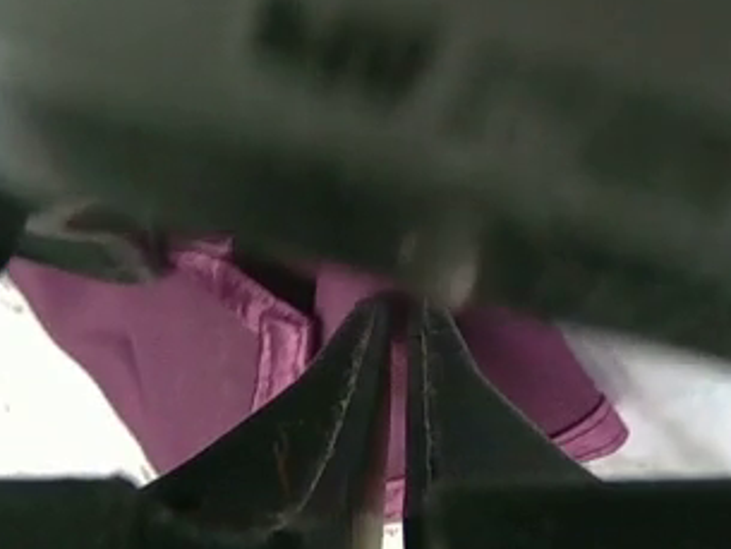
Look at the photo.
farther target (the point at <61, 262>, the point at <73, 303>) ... the point at <73, 303>
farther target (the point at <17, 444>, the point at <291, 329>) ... the point at <17, 444>
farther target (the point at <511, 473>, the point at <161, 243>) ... the point at <161, 243>
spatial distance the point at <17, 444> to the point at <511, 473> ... 0.191 metres
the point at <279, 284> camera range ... 0.166 metres
